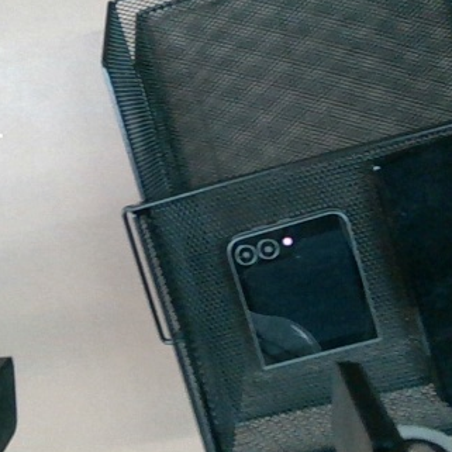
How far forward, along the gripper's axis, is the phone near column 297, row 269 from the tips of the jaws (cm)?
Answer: 15.2 cm or so.
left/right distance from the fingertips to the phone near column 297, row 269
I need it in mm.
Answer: Approximately 60 mm to the right.
